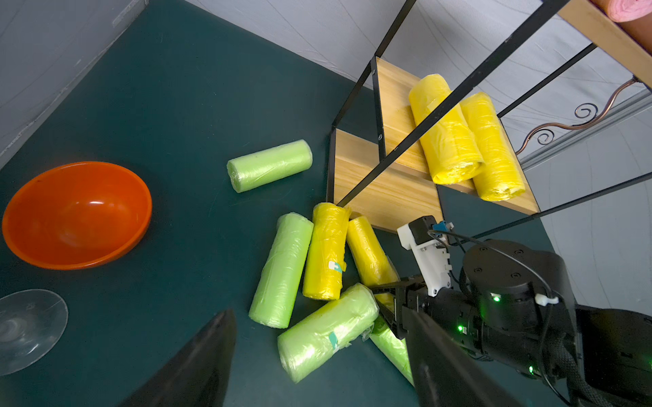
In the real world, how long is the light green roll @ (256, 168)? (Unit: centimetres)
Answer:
14.0
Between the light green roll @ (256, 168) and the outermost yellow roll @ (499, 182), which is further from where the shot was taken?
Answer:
light green roll
